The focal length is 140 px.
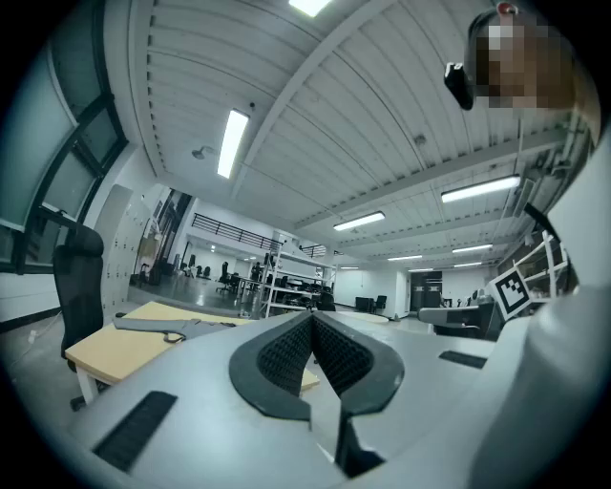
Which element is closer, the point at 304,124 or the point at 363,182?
the point at 304,124

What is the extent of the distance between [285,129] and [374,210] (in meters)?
2.29

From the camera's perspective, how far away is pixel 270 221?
3842mm

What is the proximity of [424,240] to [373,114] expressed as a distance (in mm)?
4037

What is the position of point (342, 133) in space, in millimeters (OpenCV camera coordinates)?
(389, -1292, 1449)

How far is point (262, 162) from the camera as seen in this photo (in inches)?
82.59

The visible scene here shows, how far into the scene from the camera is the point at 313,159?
1.92 m

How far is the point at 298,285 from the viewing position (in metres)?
3.54

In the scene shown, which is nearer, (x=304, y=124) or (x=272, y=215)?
(x=304, y=124)

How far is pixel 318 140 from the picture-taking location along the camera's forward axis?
1.61 metres

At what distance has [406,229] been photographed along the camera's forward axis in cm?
341.9

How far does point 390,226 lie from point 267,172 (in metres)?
3.14

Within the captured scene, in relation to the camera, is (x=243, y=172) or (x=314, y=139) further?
(x=243, y=172)

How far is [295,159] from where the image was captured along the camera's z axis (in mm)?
1981

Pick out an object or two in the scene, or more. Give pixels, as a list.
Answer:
- robe [171,327]

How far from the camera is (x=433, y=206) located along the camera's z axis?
2268 mm

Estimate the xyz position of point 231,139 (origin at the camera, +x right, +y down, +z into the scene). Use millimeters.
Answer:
(-866, -1141, 1294)

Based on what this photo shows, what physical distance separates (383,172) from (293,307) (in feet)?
10.74
